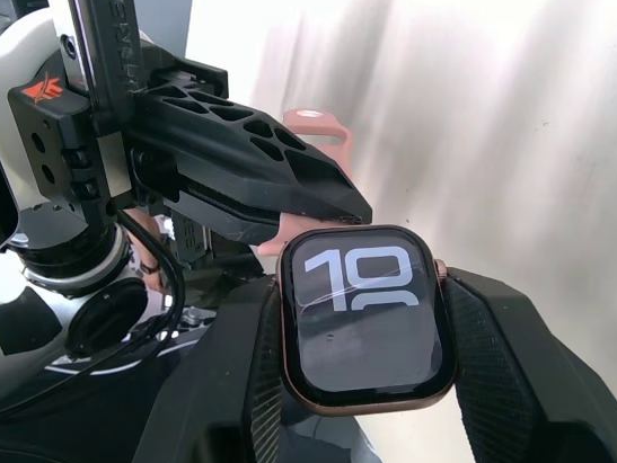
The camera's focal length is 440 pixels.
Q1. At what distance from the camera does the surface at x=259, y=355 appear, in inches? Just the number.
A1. 2.7

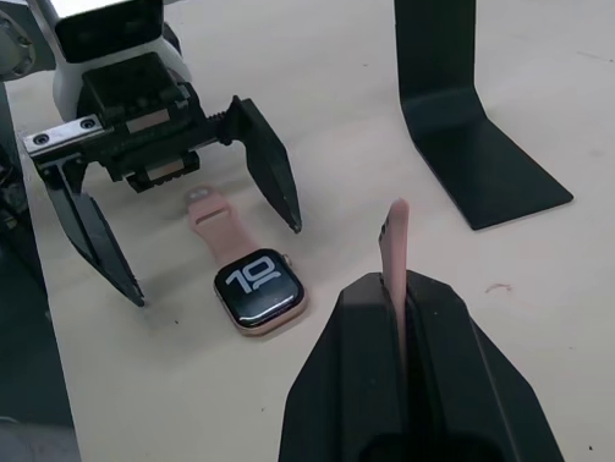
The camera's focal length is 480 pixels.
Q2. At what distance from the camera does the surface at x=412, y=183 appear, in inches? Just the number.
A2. 10.6

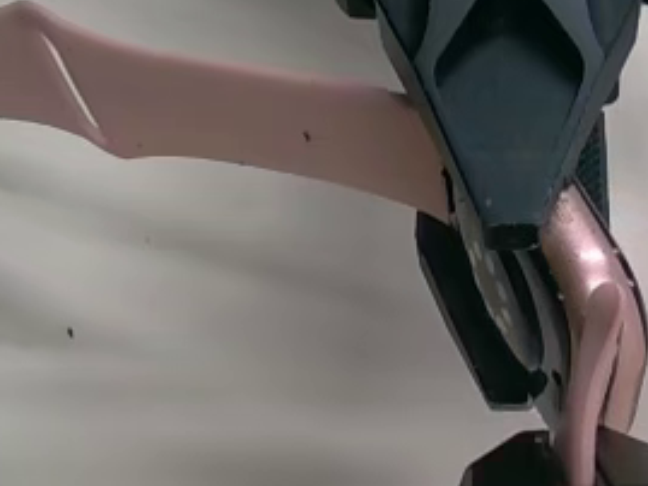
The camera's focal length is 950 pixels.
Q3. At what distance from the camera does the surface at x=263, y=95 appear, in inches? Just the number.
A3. 4.5

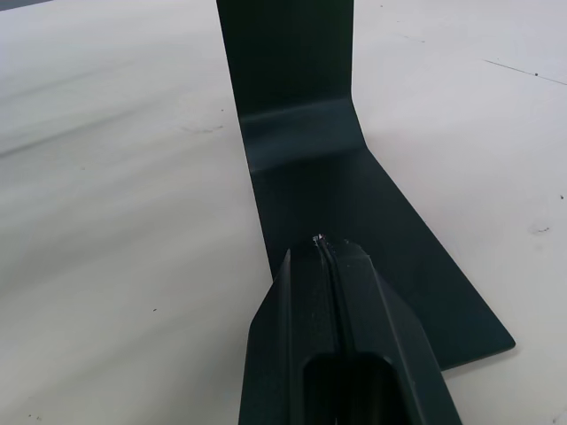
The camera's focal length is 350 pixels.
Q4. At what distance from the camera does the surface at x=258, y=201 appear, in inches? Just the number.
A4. 4.8

